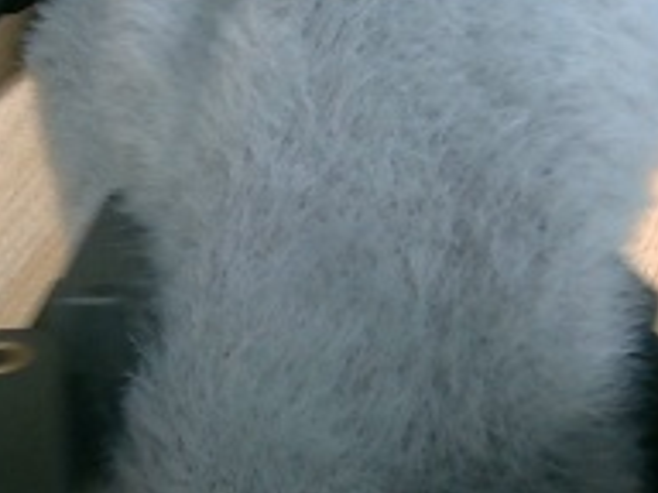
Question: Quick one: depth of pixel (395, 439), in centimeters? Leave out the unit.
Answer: 7.8

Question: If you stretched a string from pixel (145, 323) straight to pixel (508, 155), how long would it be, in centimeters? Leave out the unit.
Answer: 4.5

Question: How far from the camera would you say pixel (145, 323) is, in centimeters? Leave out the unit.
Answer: 8.2

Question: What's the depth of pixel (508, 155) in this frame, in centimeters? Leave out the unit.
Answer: 8.6

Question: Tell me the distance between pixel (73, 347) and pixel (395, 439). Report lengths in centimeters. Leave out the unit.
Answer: 3.5

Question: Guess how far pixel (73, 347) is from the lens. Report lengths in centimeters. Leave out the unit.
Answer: 7.7

